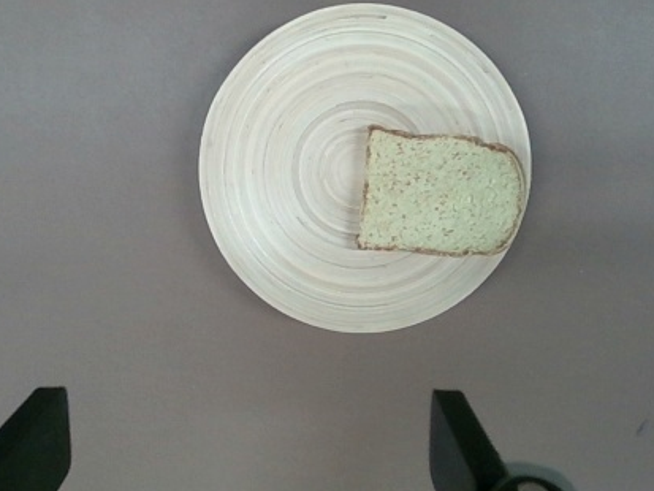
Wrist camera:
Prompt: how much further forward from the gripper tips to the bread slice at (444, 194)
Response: About 15.7 in.

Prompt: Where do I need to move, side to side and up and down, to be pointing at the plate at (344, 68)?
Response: Right 2.4 in, up 5.6 in.

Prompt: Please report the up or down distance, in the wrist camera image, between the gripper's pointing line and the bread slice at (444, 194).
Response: Up 1.1 in.

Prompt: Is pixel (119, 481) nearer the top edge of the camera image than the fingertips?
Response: No.

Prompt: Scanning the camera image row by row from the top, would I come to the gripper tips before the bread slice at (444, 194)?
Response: No.

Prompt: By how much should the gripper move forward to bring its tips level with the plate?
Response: About 16.5 in.

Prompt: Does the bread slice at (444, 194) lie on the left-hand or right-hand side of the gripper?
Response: Right.

